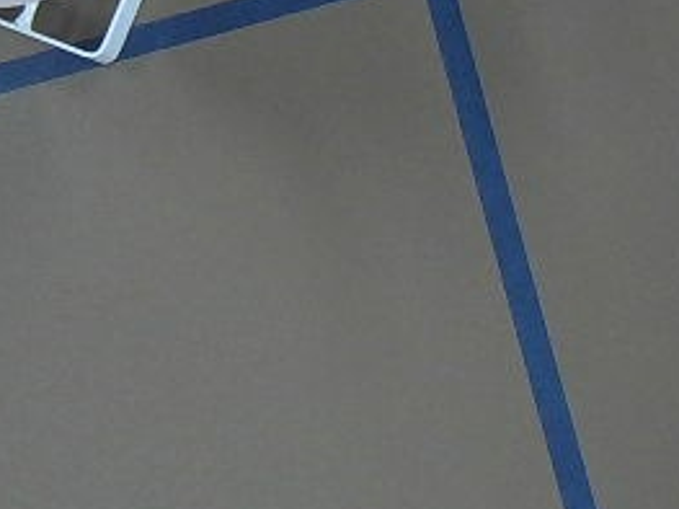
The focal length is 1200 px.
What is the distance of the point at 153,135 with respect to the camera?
15.84 inches

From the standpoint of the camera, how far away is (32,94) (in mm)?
407

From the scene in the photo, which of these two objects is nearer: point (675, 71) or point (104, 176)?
point (675, 71)

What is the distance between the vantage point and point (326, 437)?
0.397 m

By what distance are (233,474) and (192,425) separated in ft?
0.068

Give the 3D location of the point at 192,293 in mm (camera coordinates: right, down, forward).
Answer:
(-48, 12, 402)

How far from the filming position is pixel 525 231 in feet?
1.269

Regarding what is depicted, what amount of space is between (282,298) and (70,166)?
0.270 feet

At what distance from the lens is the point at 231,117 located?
0.399 meters

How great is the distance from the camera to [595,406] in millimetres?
385

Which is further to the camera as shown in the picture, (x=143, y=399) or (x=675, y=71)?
(x=143, y=399)

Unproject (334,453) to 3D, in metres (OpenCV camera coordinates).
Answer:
(-0.001, 0.064, 0.396)

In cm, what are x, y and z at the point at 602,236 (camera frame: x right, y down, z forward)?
(8.5, -0.6, 38.3)

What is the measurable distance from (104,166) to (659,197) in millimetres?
182

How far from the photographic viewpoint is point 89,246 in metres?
0.406

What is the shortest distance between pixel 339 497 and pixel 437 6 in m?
0.163

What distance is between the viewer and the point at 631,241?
382mm

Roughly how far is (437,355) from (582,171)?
76 millimetres

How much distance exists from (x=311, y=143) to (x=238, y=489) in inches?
4.52

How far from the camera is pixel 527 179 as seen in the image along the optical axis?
1.268 feet
